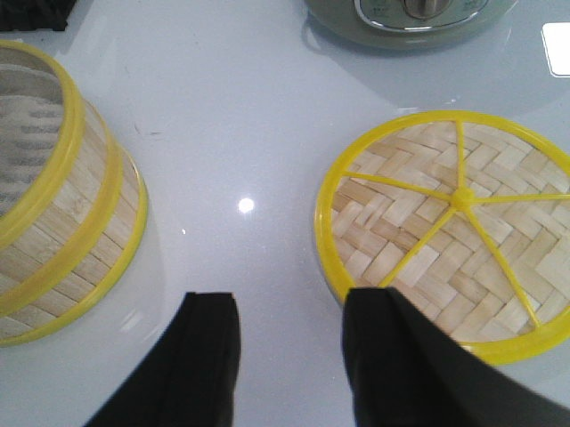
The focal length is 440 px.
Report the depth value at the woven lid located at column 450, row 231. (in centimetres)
Its depth is about 32.4 centimetres.

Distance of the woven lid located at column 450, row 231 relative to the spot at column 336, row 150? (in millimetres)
They're about 140 millimetres apart.

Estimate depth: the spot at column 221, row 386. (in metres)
It's roughly 0.077 metres from the lens.

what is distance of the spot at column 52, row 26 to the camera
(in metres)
That's 0.553 metres.

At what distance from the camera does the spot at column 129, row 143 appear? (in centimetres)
I'd estimate 45.4 centimetres.

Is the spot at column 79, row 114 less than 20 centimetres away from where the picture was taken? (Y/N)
N

